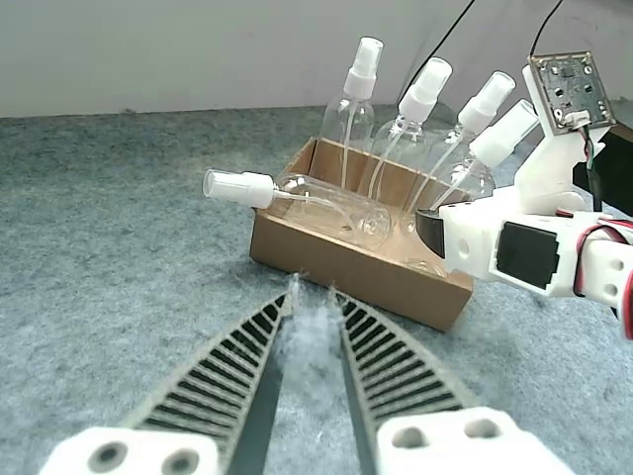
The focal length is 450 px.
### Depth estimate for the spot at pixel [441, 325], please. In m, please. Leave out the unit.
0.307

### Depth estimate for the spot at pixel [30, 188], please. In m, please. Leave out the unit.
0.333

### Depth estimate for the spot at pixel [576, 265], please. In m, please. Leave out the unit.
0.193

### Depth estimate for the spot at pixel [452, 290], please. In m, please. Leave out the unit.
0.290

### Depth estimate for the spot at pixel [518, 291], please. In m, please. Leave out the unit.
0.373

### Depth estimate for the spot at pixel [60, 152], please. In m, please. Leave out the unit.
0.377

